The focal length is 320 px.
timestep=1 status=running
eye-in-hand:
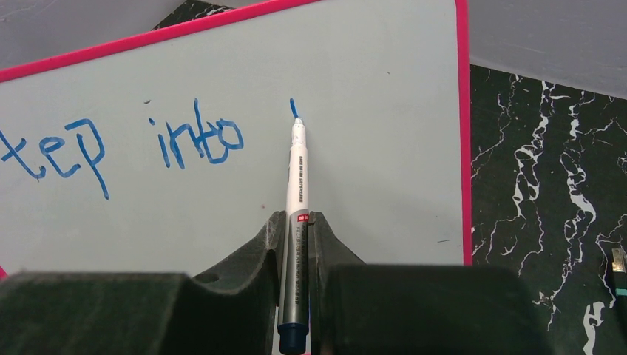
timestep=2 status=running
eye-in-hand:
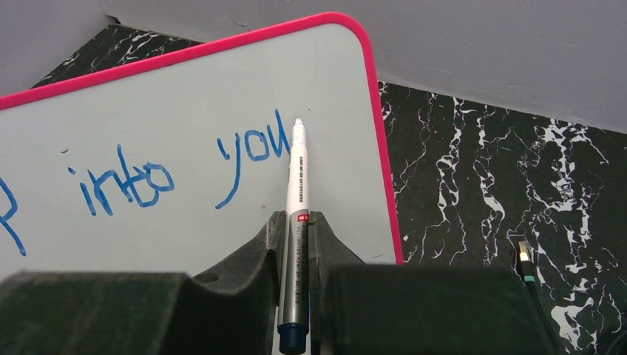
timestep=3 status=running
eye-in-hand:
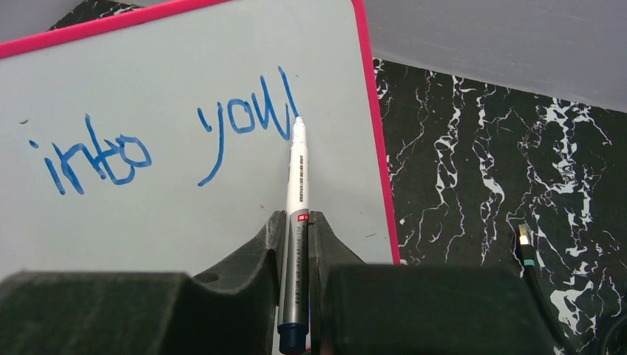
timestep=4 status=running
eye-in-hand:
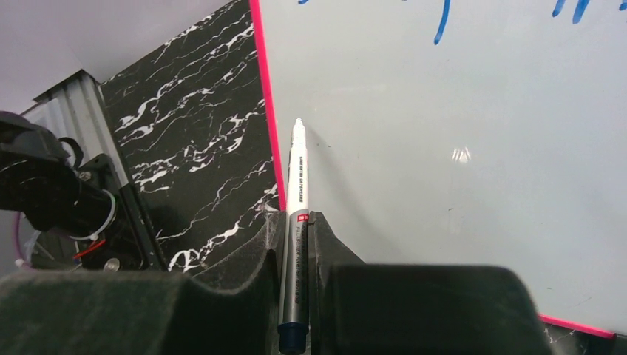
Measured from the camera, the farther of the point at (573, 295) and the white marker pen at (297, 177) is the point at (573, 295).
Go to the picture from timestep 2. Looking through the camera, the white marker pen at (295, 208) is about 5.5 inches away.
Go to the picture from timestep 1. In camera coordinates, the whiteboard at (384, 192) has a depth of 8.2 inches.
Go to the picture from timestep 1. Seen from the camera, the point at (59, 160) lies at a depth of 7.8 inches.
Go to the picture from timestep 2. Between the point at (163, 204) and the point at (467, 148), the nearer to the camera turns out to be the point at (163, 204).
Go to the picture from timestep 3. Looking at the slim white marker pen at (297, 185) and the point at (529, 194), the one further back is the point at (529, 194).
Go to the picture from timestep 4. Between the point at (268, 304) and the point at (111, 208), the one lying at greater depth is the point at (111, 208).
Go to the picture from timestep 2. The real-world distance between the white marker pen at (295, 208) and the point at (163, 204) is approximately 4.2 inches.
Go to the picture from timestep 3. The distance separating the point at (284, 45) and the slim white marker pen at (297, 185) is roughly 3.0 inches.
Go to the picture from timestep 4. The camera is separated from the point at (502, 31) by 6.1 inches.
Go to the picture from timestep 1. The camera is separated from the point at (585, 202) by 13.4 inches.
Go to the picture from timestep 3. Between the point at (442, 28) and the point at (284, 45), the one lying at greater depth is the point at (442, 28).
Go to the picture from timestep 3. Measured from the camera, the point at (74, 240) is 7.3 inches away.
